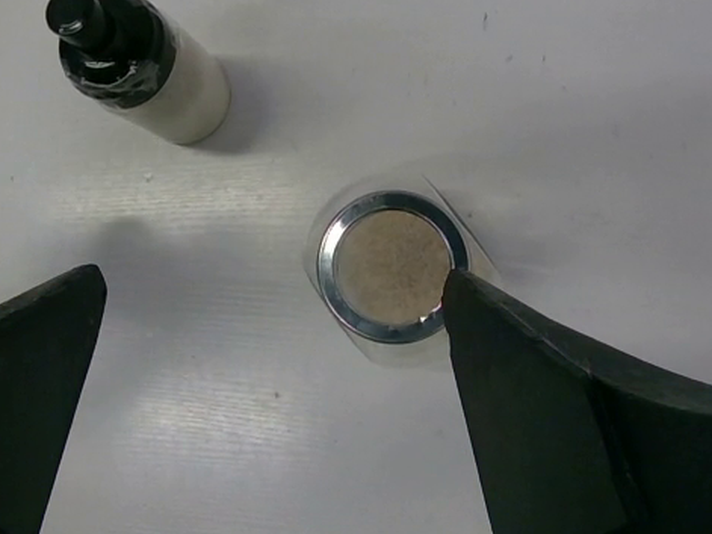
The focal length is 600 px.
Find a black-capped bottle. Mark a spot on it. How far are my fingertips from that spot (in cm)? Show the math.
Where the fingertips would meet: pixel (270, 281), depth ≈ 14.9 cm
Black-capped bottle: pixel (130, 59), depth ≈ 29.3 cm
Ahead = object depth - fingertip depth = 29.3 - 14.9 = 14.4 cm
Right of the fingertips ≈ -7.4 cm
Down from the fingertips ≈ -9.1 cm
Total distance = sqrt(ahead^2 + right^2 + down^2) = sqrt(14.4^2 + (-7.4)^2 + (-9.1)^2) = 18.6 cm
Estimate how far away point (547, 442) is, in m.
0.087
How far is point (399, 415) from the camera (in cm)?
35.5
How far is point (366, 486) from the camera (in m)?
0.355
